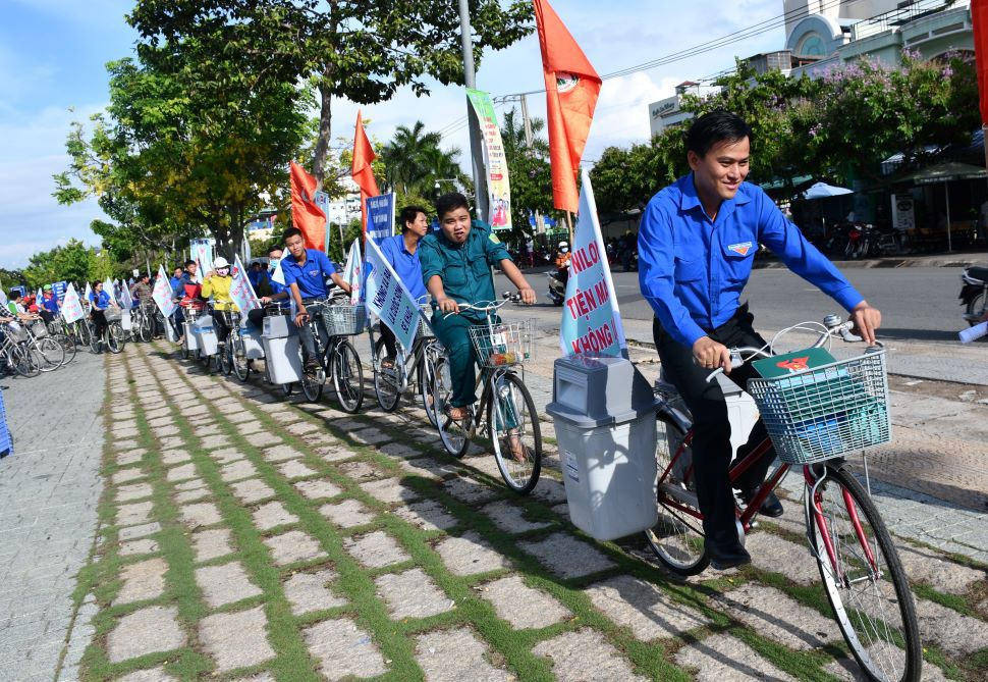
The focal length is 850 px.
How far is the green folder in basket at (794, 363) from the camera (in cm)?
266.2
